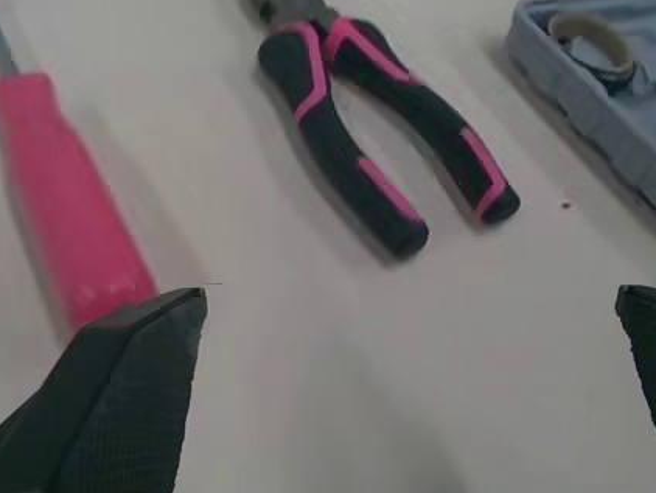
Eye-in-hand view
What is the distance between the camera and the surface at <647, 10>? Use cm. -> 27.7 centimeters
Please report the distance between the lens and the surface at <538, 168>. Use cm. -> 20.9 centimeters
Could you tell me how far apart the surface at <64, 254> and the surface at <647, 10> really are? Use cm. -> 27.4 centimeters
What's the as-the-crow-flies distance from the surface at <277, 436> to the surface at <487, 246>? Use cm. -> 8.7 centimeters
